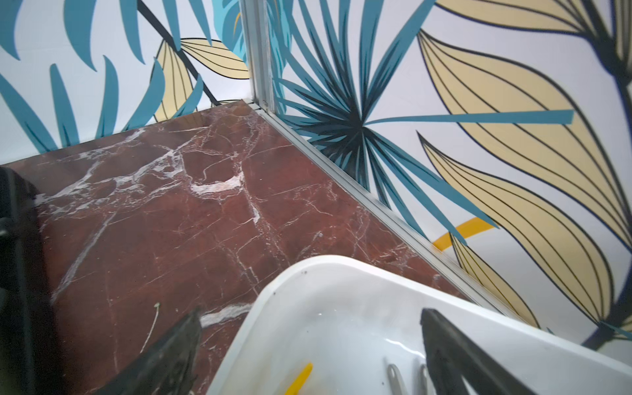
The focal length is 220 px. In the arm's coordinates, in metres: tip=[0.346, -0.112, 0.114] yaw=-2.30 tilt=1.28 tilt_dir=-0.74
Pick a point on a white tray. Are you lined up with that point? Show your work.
White tray: pixel (342, 274)
Spot straight below the gripper: (306, 368)
Offset right in the image ≈ 0.022 m
Offset up in the image ≈ 0.041 m
Image right, in the arm's axes = (cos(yaw), sin(yaw)) = (cos(-2.30), sin(-2.30)) = (-0.666, -0.746)
Image up, in the arm's axes = (-sin(yaw), cos(yaw)) = (0.746, -0.666)
Move = offset right × image right + offset up × image up = 0.022 × (-0.666, -0.746) + 0.041 × (0.746, -0.666) = (0.016, -0.044) m
New position = tip + move = (0.346, -0.112) + (0.016, -0.044) = (0.362, -0.156) m
Distance to move = √(0.016² + (-0.044)²) = 0.047 m
Lined up (within 0.02 m)? 0.047 ≥ 0.02, so no
